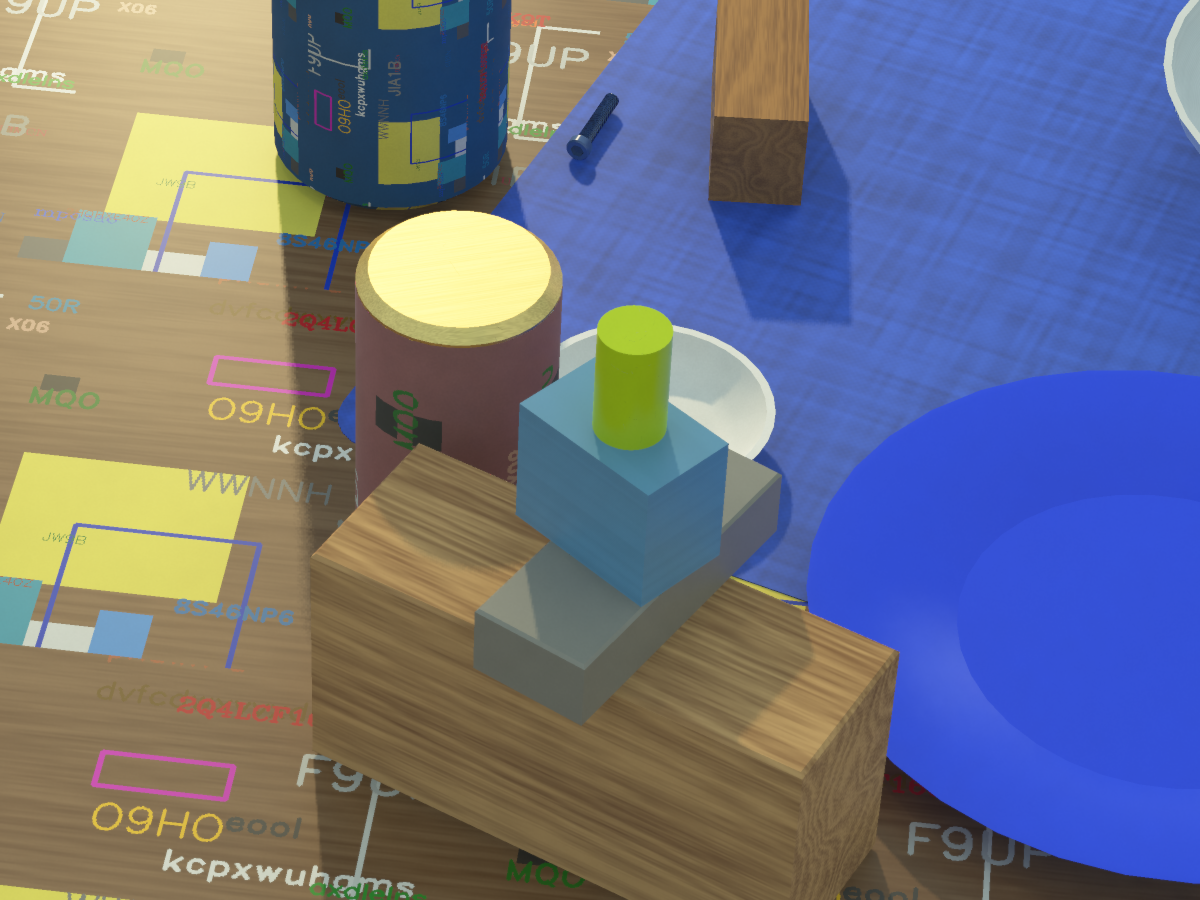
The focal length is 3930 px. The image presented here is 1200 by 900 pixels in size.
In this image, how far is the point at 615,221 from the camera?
1463 mm

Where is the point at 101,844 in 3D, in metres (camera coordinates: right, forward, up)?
(-0.155, 1.226, -0.123)

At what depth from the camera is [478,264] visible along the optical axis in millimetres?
1250

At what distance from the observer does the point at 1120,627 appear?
1309mm

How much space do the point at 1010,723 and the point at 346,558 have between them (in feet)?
0.76

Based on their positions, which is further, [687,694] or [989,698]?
[989,698]

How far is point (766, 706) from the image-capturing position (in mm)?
1159

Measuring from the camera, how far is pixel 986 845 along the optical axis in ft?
4.07

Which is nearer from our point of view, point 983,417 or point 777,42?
point 983,417

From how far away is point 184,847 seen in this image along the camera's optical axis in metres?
1.23

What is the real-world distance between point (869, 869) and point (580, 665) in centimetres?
15.0

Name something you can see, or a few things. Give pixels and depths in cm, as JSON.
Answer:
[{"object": "cylinder", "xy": [632, 377], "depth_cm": 111.6}]

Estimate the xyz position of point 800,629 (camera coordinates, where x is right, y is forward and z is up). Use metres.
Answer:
(0.060, 1.183, -0.054)

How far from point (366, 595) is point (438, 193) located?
295 mm

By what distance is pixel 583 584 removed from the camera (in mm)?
1157

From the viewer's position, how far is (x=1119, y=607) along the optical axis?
1316 mm

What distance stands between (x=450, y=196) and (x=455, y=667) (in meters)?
0.31

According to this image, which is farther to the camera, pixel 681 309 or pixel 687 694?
pixel 681 309
